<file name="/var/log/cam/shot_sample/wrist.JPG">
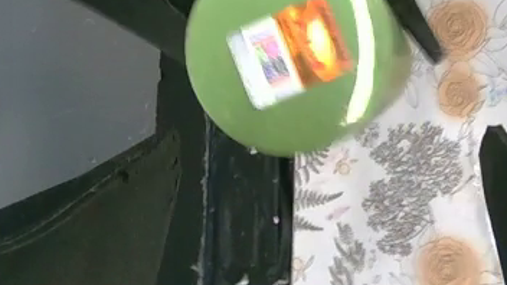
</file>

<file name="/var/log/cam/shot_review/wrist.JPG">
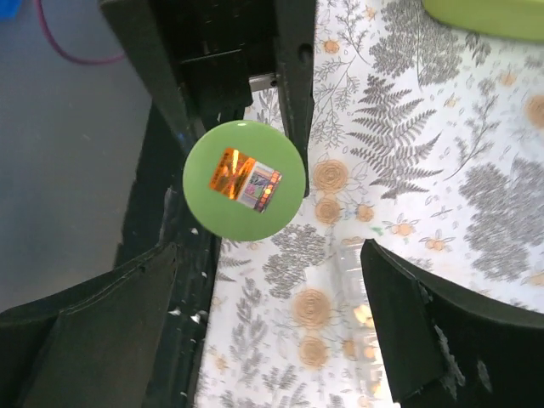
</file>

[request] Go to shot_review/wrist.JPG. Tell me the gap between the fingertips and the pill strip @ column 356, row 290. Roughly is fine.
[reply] 221 millimeters.
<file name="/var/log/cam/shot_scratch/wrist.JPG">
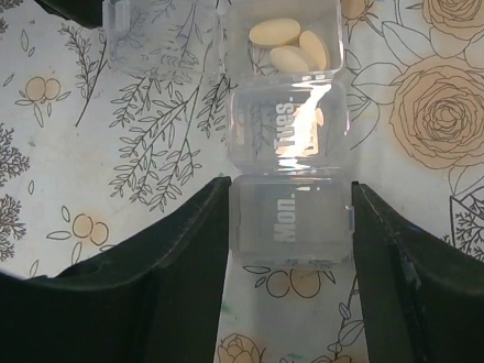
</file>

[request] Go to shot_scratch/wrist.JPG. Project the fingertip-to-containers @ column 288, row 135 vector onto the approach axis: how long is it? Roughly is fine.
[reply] 18 millimeters.
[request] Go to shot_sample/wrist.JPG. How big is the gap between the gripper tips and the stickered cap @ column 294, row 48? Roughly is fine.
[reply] 31 millimeters.
